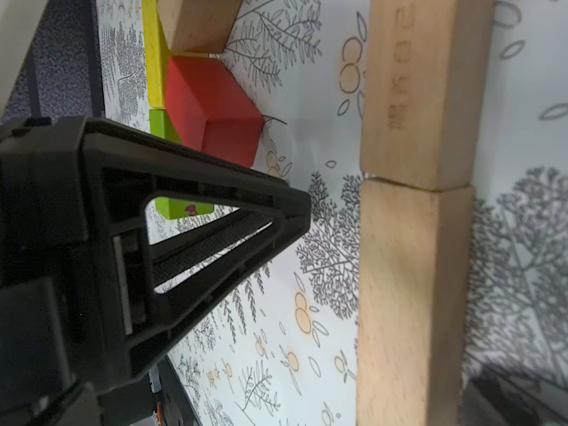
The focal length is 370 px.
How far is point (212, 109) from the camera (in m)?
0.17
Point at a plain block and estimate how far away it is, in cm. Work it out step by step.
Pixel: (410, 341)
Endpoints: (358, 334), (462, 339)
Size in pixels = √((462 − 358)² + (339 − 334)²) = 104 px
Real size ≈ 2.7 cm
Depth = focal length × real size ÷ size in pixels = 370 × 2.7 ÷ 104 = 9.6 cm
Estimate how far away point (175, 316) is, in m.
0.11
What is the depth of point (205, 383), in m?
0.29
